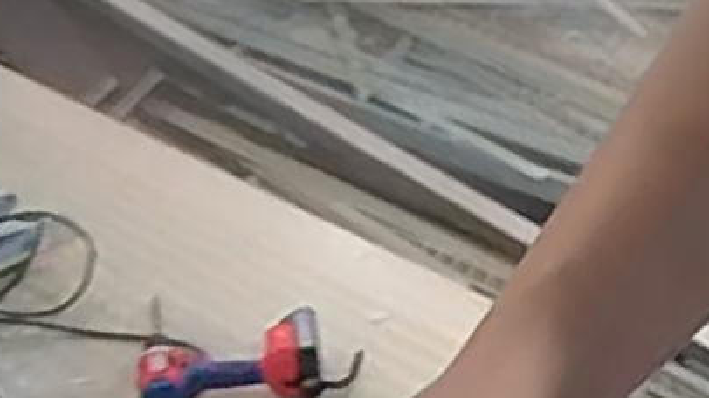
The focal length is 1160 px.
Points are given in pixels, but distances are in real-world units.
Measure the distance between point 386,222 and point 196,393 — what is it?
2.857 feet

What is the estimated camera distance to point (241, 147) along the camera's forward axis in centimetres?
249.0

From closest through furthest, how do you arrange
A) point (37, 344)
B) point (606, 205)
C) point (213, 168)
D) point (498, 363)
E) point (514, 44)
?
point (498, 363) → point (606, 205) → point (37, 344) → point (514, 44) → point (213, 168)

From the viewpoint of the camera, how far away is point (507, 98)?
208.5 cm

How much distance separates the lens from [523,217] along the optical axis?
2163 millimetres

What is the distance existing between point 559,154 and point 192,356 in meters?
0.811

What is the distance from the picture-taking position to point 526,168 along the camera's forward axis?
6.816ft

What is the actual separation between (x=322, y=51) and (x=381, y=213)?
348 millimetres

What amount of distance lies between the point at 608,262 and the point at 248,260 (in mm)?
1859

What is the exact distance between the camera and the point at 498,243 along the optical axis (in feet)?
7.079

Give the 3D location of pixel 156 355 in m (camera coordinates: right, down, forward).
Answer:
(-0.254, 0.200, 1.468)

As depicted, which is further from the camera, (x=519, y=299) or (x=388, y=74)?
(x=388, y=74)

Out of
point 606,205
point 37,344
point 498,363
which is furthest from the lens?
point 37,344

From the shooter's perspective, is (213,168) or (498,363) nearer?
(498,363)

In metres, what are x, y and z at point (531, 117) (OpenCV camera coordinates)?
(0.307, -0.140, 2.039)

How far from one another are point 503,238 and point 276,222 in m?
0.451

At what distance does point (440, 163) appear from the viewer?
2.238m

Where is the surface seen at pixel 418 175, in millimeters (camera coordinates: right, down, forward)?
(124, -45, 2281)

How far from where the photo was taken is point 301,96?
2.347 metres

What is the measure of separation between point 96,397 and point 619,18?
3.761 feet

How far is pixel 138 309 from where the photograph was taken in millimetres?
1715

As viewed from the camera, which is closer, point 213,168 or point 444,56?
point 444,56

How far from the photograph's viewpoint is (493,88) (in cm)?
210.2
